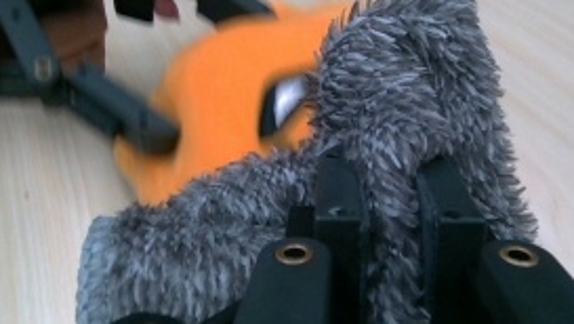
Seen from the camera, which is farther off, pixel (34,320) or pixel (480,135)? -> pixel (34,320)
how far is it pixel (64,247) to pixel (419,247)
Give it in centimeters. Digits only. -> 19.8
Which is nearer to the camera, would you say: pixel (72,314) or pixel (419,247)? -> pixel (419,247)
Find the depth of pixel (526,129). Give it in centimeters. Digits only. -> 23.3
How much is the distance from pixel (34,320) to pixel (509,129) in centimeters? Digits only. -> 24.2
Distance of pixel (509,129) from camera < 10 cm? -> No.
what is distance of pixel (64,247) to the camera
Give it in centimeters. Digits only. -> 22.9
